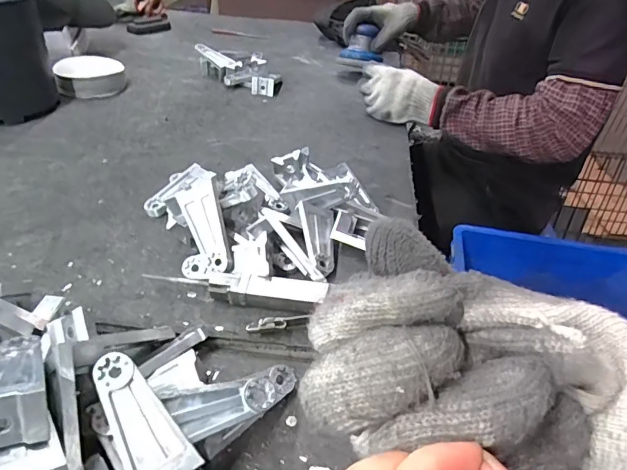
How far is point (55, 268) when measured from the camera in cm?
48.9

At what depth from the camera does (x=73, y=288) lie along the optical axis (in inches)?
18.29

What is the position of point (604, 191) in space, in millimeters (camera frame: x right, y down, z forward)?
(1032, -155, 1560)

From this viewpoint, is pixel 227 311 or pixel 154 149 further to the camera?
pixel 154 149

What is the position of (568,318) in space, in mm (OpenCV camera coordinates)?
(100, 33, 172)

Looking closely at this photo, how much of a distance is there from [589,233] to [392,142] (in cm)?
124.9

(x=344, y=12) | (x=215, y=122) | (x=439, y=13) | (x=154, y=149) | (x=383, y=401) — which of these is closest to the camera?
(x=383, y=401)

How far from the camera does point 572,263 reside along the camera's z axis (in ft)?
2.956

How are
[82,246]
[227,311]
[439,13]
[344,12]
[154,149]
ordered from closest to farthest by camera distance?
[227,311] → [82,246] → [154,149] → [439,13] → [344,12]

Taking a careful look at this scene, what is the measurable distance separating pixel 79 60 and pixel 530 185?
0.904 metres

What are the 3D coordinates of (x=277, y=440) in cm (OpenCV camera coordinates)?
(-2.8, 16.1, 35.4)

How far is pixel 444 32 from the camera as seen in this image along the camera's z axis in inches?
42.60

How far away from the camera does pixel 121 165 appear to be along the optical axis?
26.21 inches

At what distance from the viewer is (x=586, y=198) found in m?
1.584

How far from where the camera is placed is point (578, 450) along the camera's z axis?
0.146 m

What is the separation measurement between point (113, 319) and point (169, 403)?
0.150 m

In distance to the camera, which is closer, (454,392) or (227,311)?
(454,392)

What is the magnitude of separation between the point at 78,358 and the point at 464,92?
68.6 centimetres

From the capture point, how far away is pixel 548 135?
0.696 m

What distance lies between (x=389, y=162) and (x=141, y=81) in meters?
0.553

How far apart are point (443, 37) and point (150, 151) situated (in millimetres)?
773

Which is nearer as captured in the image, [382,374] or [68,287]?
[382,374]

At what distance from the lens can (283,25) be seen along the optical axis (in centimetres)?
132.5
